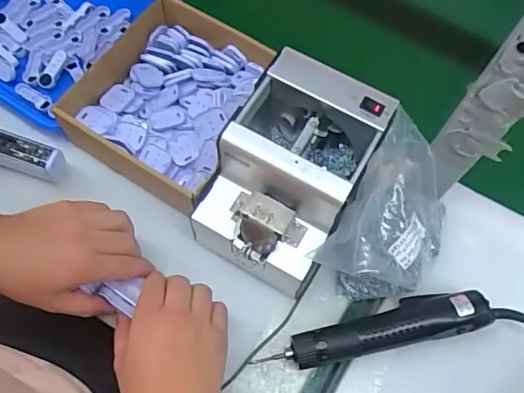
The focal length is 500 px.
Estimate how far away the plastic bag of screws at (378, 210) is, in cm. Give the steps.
Edges: (427, 143), (341, 294)
Actual span across the line of sight: about 16.8 cm
Span in pixels = sqrt((427 - 341)^2 + (294 - 143)^2) = 174 px
Depth = focal length * actual span / span in pixels = 500 * 16.8 / 174 = 48.3 cm
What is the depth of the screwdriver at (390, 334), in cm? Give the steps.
Edges: (254, 360), (489, 306)
Actual span across the line of sight: about 23.9 cm
Span in pixels = sqrt((489 - 254)^2 + (360 - 306)^2) = 241 px
Depth = focal length * actual span / span in pixels = 500 * 23.9 / 241 = 49.6 cm
